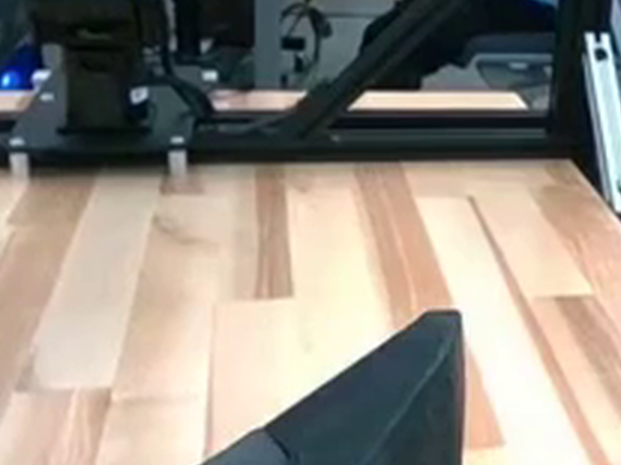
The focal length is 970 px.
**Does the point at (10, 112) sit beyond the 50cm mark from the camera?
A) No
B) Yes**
B

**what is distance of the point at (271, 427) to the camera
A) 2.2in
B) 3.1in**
B

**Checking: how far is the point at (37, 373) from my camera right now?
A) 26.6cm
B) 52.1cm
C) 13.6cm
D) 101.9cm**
B

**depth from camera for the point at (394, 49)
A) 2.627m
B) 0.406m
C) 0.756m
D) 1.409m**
C

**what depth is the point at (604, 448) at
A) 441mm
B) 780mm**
A

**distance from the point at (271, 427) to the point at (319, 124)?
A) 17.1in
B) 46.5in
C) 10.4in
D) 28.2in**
D

